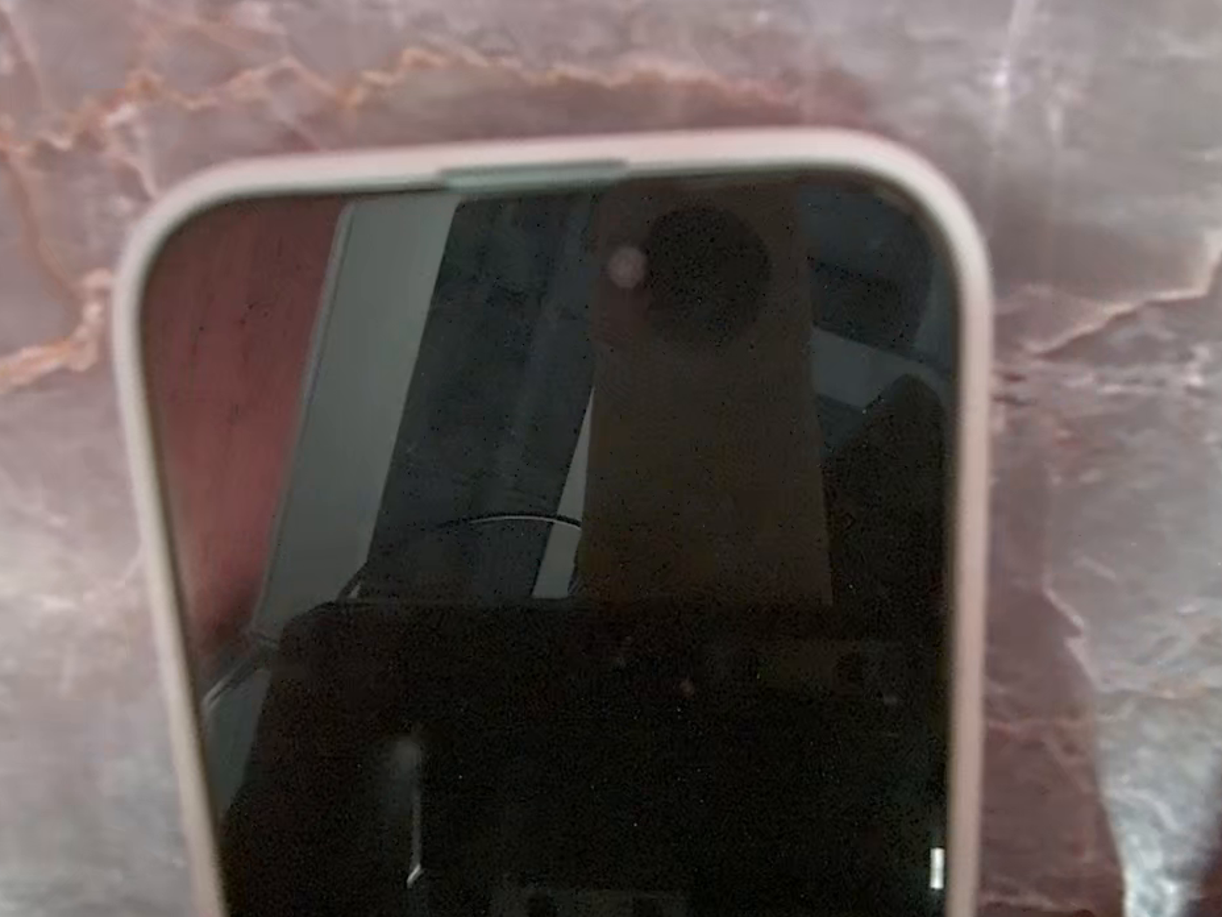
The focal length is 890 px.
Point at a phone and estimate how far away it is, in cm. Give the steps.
Position in the image: (562, 409)
Edges: (170, 703), (980, 696)
Size in the image = √((980 - 170)² + (703 - 696)²) = 810 px
Real size ≈ 7.7 cm
Distance from the camera = focal length × real size / size in the image = 890 × 7.7 / 810 = 8.5 cm
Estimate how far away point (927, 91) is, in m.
0.08
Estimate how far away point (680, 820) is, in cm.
8.7
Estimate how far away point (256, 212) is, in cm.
7.6
